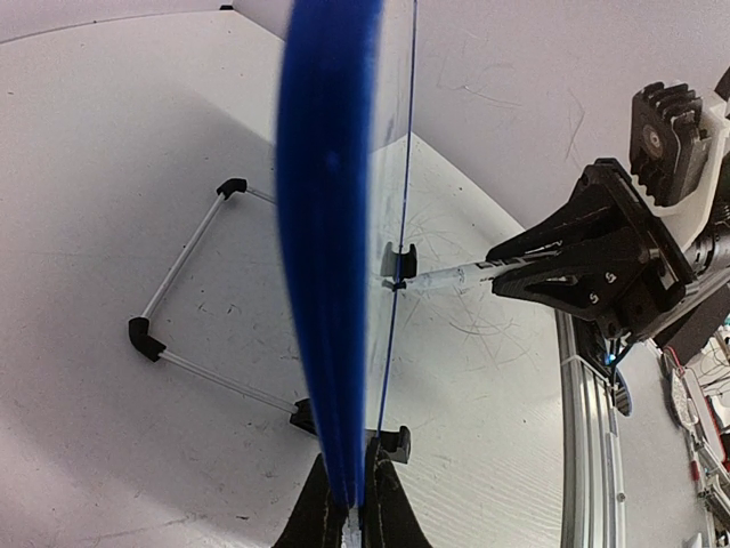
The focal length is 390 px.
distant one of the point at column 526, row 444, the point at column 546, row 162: the point at column 546, row 162
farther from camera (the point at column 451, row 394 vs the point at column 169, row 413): the point at column 451, row 394
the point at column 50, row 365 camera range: 147 mm
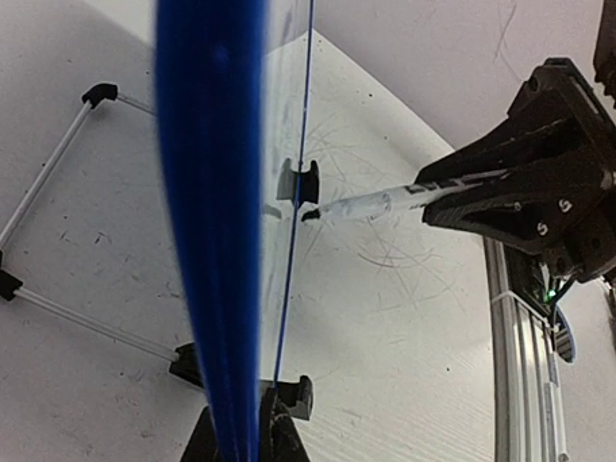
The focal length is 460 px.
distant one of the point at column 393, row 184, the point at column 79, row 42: the point at column 393, row 184
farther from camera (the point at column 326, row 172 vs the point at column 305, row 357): the point at column 326, row 172
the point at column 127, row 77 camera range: 299 mm
